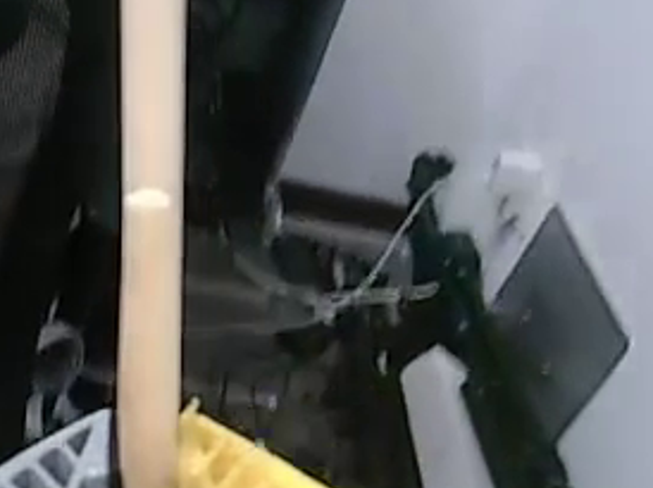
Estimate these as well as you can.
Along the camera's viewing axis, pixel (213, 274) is 5.3 ft out.
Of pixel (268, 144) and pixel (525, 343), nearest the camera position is pixel (525, 343).
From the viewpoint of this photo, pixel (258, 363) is 4.9 ft away.
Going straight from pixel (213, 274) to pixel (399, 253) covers 1.0 ft.
